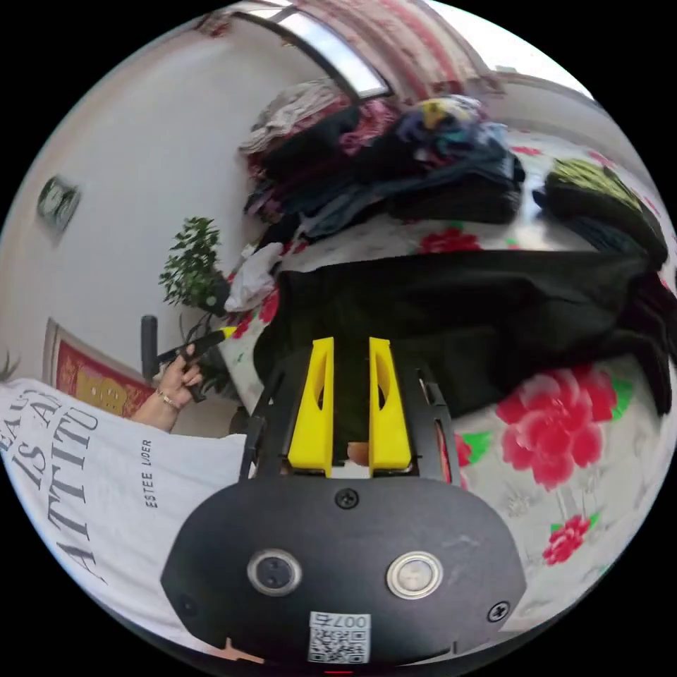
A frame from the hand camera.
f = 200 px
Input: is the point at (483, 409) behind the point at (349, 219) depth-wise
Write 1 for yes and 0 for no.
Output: 0
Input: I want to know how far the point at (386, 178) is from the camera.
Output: 367 millimeters.
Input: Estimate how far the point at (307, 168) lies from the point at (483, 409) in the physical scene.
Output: 674 millimeters.
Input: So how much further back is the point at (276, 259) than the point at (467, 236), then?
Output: 397 millimeters.
